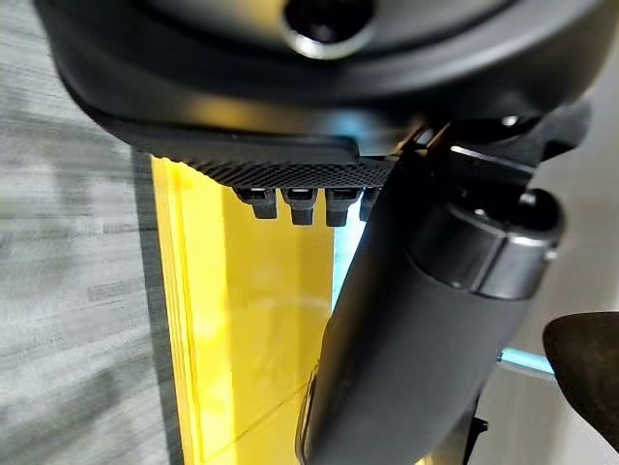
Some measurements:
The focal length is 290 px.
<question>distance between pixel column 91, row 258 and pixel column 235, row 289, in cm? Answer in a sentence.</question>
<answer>The distance is about 27.5 centimetres.</answer>
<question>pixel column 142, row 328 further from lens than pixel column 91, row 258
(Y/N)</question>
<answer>Y</answer>
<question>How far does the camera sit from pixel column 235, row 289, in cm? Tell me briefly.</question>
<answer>Close to 58.2 centimetres.</answer>
